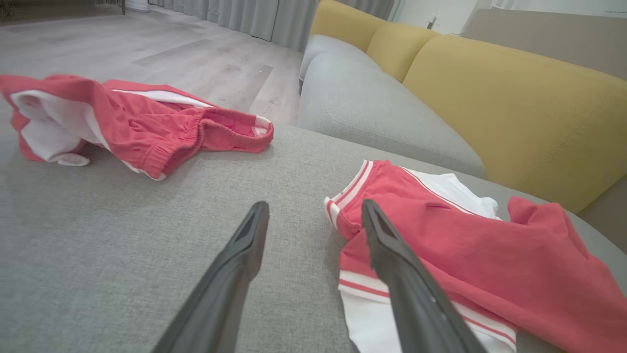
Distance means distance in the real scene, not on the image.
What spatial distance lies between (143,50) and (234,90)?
72.5 centimetres

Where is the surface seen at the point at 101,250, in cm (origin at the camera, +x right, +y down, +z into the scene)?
(-14.7, 4.4, 16.1)

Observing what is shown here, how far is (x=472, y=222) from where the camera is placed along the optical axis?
217mm

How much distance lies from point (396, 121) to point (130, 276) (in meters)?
0.702

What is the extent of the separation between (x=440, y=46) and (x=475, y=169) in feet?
2.968

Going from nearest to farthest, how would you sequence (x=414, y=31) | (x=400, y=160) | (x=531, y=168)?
(x=400, y=160)
(x=531, y=168)
(x=414, y=31)

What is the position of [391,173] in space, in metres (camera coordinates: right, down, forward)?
(0.107, -0.018, 0.327)

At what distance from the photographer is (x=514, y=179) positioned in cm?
69.8

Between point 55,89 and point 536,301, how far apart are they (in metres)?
0.412

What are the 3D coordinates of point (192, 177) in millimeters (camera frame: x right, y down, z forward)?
(-120, -9, 236)

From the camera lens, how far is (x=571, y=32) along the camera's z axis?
0.892m

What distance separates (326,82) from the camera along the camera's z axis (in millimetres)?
881

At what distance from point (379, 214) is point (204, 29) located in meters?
3.289

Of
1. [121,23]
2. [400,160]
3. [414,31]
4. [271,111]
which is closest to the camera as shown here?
[400,160]

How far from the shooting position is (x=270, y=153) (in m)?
0.313

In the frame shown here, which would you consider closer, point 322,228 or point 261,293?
point 261,293

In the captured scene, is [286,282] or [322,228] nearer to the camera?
[286,282]

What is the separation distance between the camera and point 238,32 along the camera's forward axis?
10.214 ft

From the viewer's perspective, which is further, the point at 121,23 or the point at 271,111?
the point at 121,23

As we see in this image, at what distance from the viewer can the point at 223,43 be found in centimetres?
236.1

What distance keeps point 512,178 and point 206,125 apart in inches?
33.10

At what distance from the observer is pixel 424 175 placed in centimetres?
39.3

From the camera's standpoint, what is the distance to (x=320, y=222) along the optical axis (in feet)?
0.776
